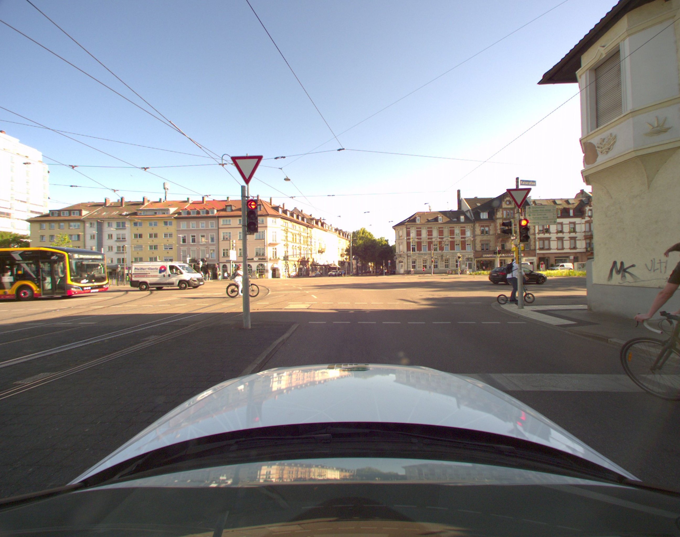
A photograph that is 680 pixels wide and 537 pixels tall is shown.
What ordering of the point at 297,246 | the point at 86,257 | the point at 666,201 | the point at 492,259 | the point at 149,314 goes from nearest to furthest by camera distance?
the point at 666,201, the point at 149,314, the point at 86,257, the point at 492,259, the point at 297,246

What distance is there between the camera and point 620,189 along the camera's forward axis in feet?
22.1

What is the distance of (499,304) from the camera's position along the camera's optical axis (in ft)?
33.0

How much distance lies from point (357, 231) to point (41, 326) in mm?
63451

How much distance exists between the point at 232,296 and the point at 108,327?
7367 millimetres

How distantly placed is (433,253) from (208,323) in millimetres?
55717

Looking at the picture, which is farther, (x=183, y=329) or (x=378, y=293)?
(x=378, y=293)

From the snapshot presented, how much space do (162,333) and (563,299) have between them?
13760 millimetres

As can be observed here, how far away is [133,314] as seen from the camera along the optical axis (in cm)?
859

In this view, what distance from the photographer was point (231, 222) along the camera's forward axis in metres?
58.2

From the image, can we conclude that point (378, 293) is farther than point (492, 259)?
No

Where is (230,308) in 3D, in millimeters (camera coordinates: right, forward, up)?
(-4281, 9530, -1547)

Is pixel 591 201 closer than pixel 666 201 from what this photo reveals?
No

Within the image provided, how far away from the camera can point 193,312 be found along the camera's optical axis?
868 cm

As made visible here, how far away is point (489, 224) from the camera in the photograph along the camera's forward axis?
57.3 meters

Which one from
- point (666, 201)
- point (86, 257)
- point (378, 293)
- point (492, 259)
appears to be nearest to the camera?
point (666, 201)

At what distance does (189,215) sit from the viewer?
191 feet

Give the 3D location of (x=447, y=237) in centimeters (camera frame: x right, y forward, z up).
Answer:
(2310, 5733, 662)

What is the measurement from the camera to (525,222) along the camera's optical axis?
29.1 feet

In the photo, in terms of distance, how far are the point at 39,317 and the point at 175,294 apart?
7823 millimetres

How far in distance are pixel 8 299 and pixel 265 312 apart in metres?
18.9

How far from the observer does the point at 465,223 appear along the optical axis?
5682 centimetres

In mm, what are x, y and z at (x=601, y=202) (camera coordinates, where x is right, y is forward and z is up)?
(7354, 7296, 1825)
